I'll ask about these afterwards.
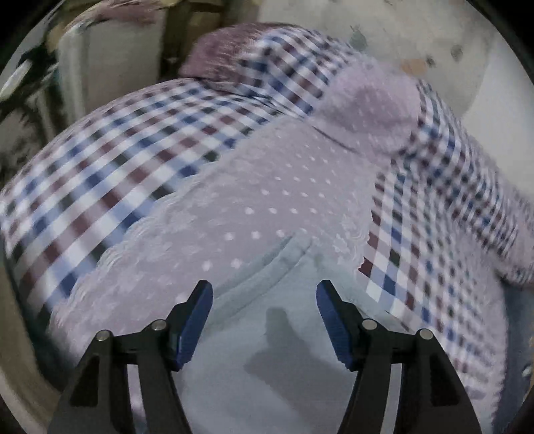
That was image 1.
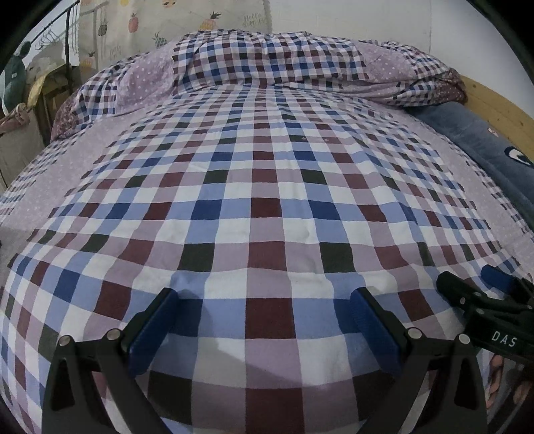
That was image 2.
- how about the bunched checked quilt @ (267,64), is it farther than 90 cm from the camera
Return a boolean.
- false
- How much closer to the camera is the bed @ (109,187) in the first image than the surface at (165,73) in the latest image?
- 28.3 cm
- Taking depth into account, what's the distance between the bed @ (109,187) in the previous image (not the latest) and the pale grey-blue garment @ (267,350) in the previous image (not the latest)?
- 22.7 cm
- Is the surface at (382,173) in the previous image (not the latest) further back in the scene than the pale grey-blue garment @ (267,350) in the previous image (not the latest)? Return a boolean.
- true
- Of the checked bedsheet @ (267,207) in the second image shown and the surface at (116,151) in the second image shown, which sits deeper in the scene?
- the surface at (116,151) in the second image shown
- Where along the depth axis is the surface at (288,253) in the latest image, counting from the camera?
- 14.4 cm
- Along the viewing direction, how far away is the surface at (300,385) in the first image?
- 12.6 cm
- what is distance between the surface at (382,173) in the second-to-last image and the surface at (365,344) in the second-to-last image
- 38.9 cm
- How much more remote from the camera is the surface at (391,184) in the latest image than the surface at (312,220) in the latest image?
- 4.7 cm
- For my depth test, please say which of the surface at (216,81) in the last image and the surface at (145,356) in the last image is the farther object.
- the surface at (216,81) in the last image
